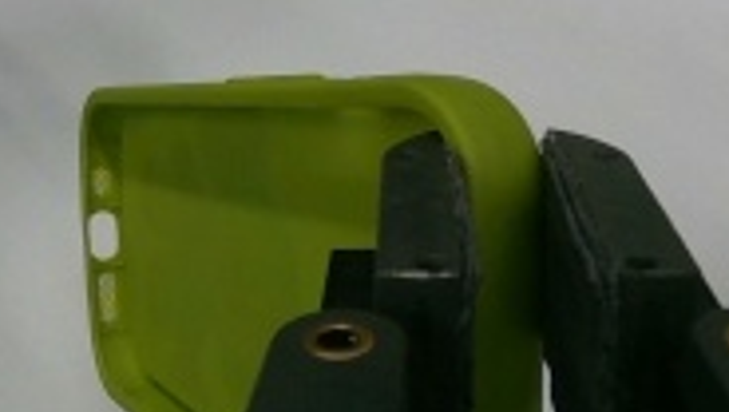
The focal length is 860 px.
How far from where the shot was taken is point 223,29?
0.40 metres

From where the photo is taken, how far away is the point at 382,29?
1.261ft

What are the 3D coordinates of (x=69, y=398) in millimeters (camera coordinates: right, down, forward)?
(-100, 65, 306)

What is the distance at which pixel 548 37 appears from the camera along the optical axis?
36.5 centimetres

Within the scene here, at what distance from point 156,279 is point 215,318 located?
3.0 cm

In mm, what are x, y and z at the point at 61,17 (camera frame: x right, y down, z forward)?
(-147, -92, 424)

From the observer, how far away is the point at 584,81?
13.71 inches

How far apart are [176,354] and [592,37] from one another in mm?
237

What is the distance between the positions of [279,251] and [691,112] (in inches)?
9.08

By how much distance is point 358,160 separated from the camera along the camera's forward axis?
0.401 feet

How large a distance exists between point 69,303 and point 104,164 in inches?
5.11

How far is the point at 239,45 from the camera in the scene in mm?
393

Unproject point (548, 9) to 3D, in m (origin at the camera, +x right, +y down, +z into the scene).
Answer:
(0.083, -0.088, 0.375)

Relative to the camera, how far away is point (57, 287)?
334mm

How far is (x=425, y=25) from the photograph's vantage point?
1.251 feet

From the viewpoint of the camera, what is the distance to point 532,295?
0.10 metres

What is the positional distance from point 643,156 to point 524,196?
24.1 centimetres
